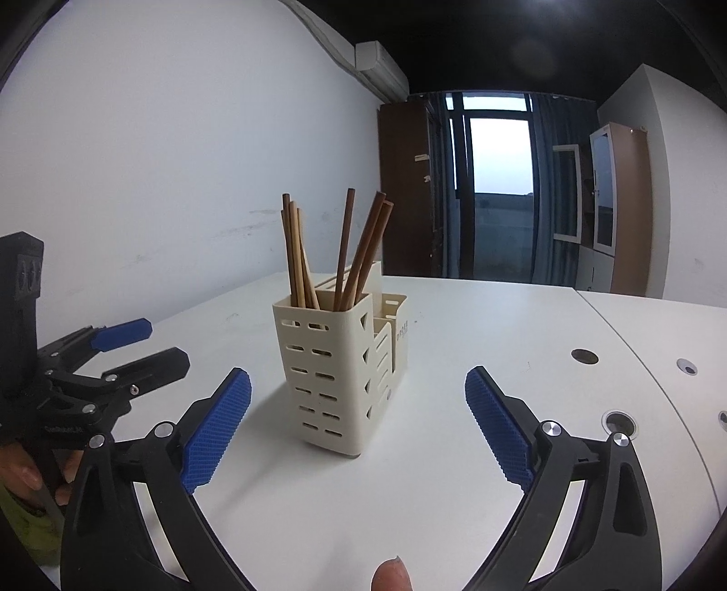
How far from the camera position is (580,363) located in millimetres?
369

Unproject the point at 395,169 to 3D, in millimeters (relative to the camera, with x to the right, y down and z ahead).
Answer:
(256, -1038, 2041)

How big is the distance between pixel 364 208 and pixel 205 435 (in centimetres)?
195.3

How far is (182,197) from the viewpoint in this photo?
70.7 cm

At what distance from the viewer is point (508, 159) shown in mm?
2388

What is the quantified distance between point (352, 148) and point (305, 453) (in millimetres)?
1825

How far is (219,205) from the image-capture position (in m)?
0.852

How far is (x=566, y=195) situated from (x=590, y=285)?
3.129 feet

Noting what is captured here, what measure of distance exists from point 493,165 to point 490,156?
106 mm

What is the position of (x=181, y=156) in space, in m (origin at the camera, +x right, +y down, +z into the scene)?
(-0.583, -0.462, 0.668)

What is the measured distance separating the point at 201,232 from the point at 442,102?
9.269 ft

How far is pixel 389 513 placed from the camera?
0.198m

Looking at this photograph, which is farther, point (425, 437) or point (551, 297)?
point (551, 297)

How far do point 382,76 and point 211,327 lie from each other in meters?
2.139

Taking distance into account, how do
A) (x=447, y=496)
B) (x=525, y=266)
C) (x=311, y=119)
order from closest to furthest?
1. (x=447, y=496)
2. (x=311, y=119)
3. (x=525, y=266)

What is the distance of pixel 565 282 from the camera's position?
2.287 metres

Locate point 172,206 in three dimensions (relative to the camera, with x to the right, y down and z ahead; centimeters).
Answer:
(-58.9, -28.9, 67.8)

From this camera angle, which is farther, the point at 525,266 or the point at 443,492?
the point at 525,266

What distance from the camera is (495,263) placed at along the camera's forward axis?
2828 millimetres

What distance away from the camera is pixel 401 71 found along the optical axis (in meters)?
1.885

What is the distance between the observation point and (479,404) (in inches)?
4.11

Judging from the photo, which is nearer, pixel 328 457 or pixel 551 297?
pixel 328 457

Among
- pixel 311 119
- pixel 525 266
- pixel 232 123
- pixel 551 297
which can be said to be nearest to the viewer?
pixel 551 297
